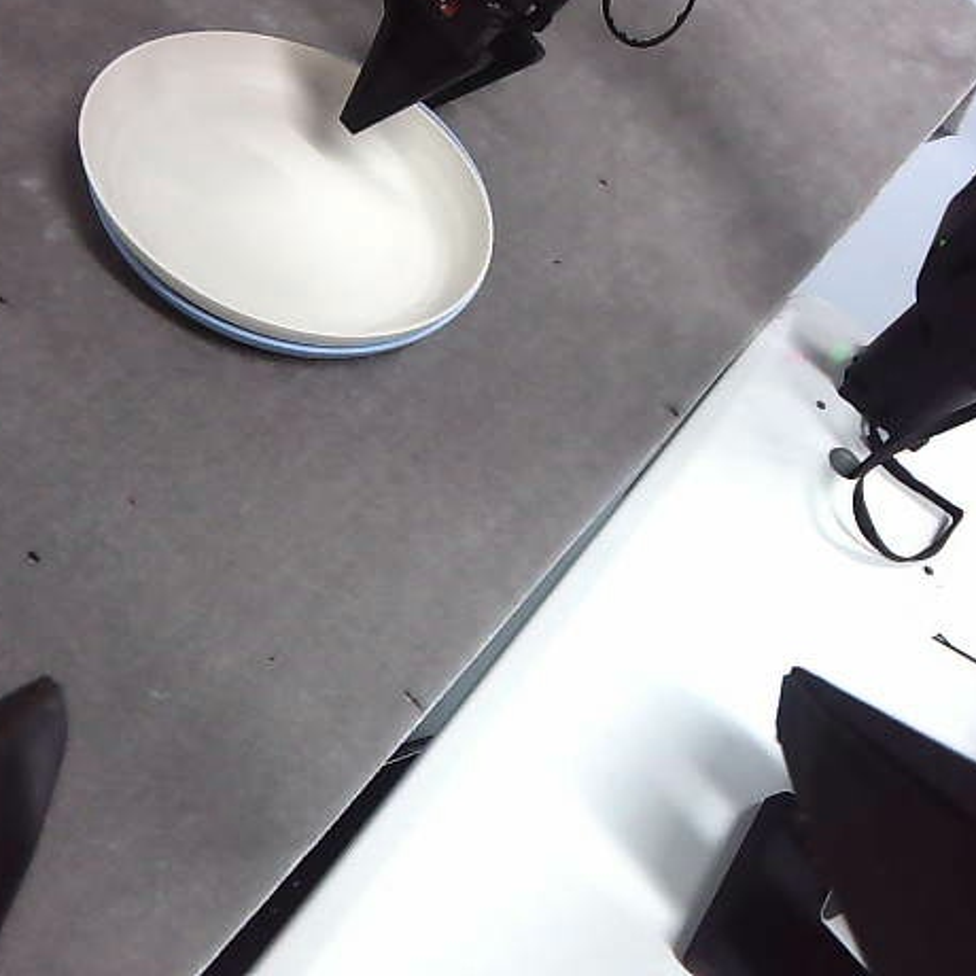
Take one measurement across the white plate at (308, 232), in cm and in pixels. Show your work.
Real span ~ 20.1 cm
Edge pixels: (89, 91), (478, 286)
Apparent span = sqrt((478 - 89)**2 + (286 - 91)**2) = 435 px
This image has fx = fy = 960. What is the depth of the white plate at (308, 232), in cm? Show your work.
Depth = focal length * real span / apparent span = 960 * 20.1 / 435 = 44.4 cm
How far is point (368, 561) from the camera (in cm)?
41.5
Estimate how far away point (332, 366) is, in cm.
46.1
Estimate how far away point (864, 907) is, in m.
0.102
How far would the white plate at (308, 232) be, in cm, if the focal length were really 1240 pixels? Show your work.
Depth = focal length * real span / apparent span = 1240 * 20.1 / 435 = 57.3 cm
